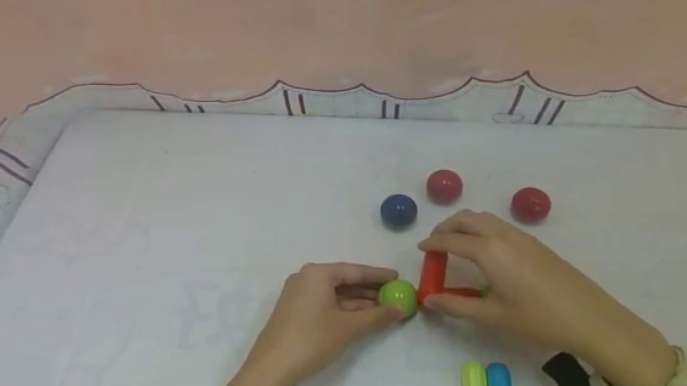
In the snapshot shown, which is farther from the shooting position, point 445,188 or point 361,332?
point 445,188

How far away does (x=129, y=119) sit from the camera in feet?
2.185

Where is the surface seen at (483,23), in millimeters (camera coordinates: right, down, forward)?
(118, -159, 475)

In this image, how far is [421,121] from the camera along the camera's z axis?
63.3 centimetres

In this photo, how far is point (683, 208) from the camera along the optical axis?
55.0 cm

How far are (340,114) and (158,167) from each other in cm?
20.5

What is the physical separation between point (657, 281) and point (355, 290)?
258 millimetres

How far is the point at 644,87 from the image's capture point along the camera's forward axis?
1.799 feet

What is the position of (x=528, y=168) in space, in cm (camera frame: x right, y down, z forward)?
(18.8, -2.8, 59.3)

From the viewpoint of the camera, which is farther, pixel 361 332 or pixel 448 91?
pixel 448 91

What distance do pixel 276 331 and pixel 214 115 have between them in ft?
1.088

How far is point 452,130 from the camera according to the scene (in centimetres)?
62.7

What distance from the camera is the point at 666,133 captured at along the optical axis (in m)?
0.602

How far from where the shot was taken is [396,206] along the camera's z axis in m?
0.548

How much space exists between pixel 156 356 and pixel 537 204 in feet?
1.188

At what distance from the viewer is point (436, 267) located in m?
0.483

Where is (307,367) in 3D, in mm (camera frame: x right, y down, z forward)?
(-24, 129, 415)

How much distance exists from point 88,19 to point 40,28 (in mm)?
41

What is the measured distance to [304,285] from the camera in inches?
17.64

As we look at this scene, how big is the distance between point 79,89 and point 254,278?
30.7 cm
